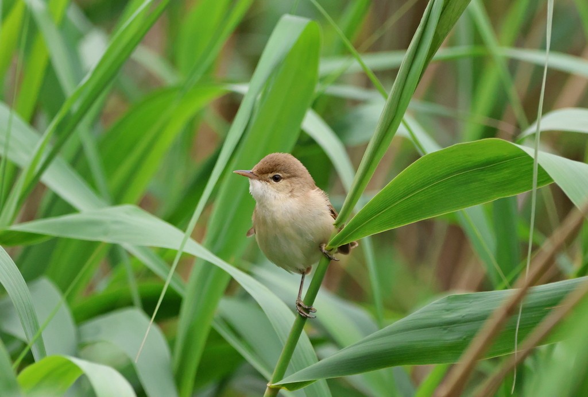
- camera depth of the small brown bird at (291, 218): 18.4 in.
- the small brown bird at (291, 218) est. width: 1.8 in.
